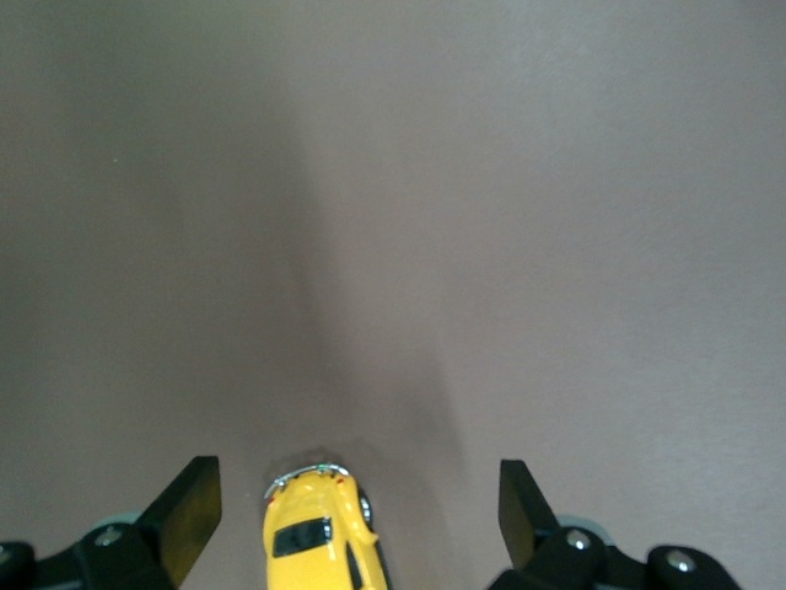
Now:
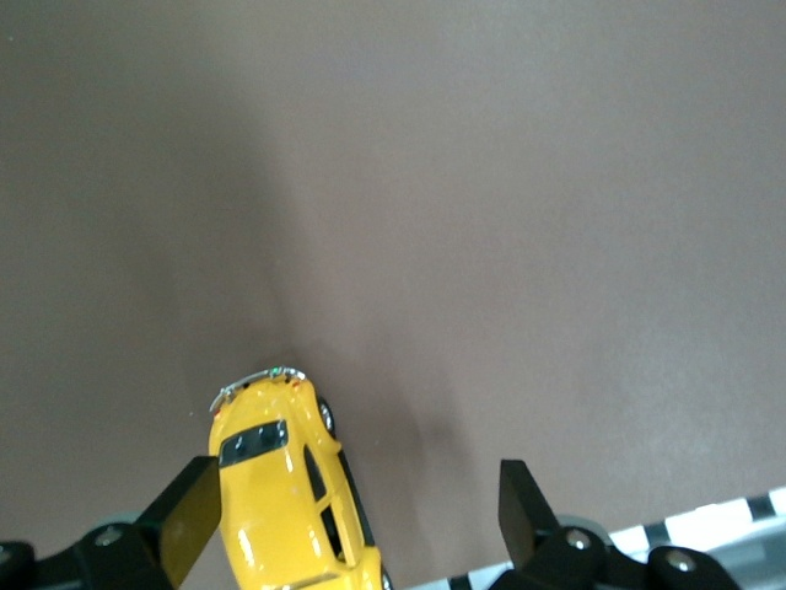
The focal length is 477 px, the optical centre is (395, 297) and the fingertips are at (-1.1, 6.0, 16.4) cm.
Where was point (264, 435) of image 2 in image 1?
[312, 531]
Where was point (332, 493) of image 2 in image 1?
[368, 584]
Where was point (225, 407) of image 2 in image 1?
[278, 496]
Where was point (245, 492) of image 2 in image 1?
[294, 582]
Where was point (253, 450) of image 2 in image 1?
[302, 544]
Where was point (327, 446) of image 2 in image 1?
[365, 539]
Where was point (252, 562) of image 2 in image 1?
out of view
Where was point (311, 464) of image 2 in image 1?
[351, 558]
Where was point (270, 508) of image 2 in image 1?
out of view
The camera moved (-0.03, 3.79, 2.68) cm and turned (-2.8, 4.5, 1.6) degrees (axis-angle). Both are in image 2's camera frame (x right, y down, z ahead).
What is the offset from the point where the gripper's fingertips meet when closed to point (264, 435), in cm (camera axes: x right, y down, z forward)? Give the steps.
Same point in image 1: (312, 531)
Lens distortion: small
Corrected for the turn = (312, 531) rotated by (2.8, -4.5, -1.6) degrees = (281, 509)
Disparity in y = 509 - 435 = 74 px
Pixels from centre = 509 - 297 = 212 px
Depth = (focal length * move down - pixels from centre * move ahead) / disparity = (477 * 3.79 - 212 * 2.68) / 74 = (1807.83 - 568.16) / 74 = 1239.67 / 74 = 16.8 cm
Right of the camera = (x - centre x) * depth / focal length = (264 - 395) * 16.8 / 477 = -4.6 cm
Down from the camera = (y - centre y) * depth / focal length = (435 - 297) * 16.8 / 477 = 4.9 cm
From the fingertips = (right, down, depth) - fingertips = (-4.6, 4.9, 16.8) - (-1.1, 6.0, 16.4) = (-3.5, -1.1, 0.4) cm
Between the fingers? maybe
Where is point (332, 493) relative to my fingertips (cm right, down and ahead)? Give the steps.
Same point in image 1: (368, 584)
Lens distortion: small
Corrected for the turn = (368, 584) rotated by (2.8, -4.5, -1.6) degrees = (339, 556)
Disparity in y = 556 - 493 = 63 px
Pixels from centre = 556 - 297 = 259 px
Depth = (focal length * move down - pixels from centre * move ahead) / disparity = (477 * 3.79 - 259 * 2.68) / 63 = (1807.83 - 694.12) / 63 = 1113.71 / 63 = 17.7 cm
Right of the camera = (x - centre x) * depth / focal length = (332 - 395) * 17.7 / 477 = -2.3 cm
Down from the camera = (y - centre y) * depth / focal length = (493 - 297) * 17.7 / 477 = 7.3 cm
From the fingertips = (right, down, depth) - fingertips = (-2.3, 7.3, 17.7) - (-1.1, 6.0, 16.4) = (-1.2, 1.3, 1.3) cm
Between the fingers? maybe
